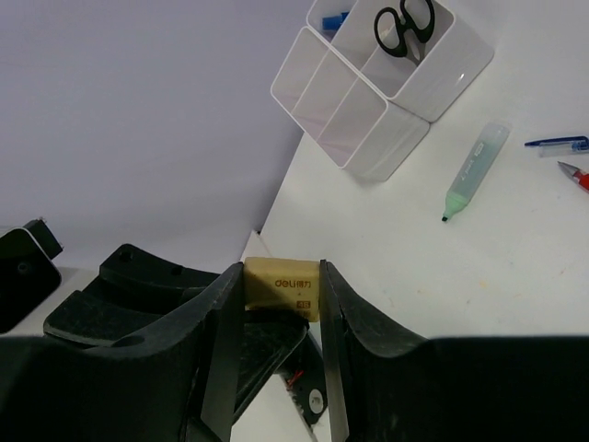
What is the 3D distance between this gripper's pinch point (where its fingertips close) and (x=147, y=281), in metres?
0.083

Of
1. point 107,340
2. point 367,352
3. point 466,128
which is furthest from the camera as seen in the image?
point 466,128

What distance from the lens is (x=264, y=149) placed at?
2.221ft

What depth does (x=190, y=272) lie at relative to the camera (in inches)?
7.65

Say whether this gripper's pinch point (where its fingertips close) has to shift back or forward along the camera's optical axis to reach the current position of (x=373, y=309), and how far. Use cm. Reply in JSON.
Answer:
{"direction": "back", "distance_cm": 5.5}

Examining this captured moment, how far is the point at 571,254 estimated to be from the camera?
0.271 meters

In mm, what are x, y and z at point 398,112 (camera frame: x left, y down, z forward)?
(-107, -116, 381)

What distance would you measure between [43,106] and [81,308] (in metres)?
0.475

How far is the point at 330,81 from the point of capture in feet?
1.432

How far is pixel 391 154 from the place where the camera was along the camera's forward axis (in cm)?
42.2

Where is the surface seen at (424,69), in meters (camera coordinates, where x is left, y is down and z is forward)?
(-0.124, -0.149, 0.349)

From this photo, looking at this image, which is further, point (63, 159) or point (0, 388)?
point (63, 159)

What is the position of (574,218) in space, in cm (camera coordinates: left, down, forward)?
(-21.3, -0.4, 27.4)

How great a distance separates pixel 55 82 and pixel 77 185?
0.159 m

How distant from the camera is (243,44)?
575mm

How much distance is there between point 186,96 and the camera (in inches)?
22.93

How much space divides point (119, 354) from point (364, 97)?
40.3cm

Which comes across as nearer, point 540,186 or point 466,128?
point 540,186

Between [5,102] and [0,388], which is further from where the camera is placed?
[5,102]

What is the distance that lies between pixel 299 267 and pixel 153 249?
61.6 centimetres

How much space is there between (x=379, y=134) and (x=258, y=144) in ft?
1.051

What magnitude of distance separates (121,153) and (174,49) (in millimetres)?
185

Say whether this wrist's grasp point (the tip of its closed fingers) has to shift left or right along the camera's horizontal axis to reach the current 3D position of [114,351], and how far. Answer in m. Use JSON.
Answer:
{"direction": "left", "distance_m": 0.023}

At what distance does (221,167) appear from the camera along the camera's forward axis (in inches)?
26.14

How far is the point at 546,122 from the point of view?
30.6cm

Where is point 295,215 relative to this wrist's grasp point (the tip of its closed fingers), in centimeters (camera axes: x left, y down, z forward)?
(-0.4, -3.2, 48.0)

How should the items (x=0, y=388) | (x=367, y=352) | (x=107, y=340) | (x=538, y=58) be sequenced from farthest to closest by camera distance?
(x=538, y=58) > (x=107, y=340) > (x=367, y=352) > (x=0, y=388)
